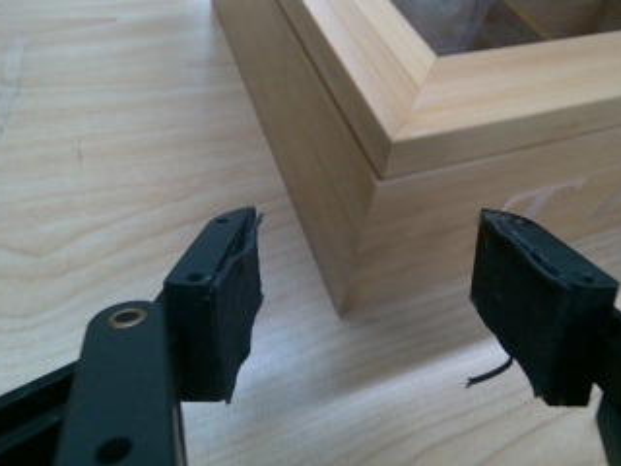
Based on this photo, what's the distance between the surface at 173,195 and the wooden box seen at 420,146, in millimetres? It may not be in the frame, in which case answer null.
119 millimetres
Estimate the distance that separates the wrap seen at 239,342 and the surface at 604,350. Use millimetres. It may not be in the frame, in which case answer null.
null
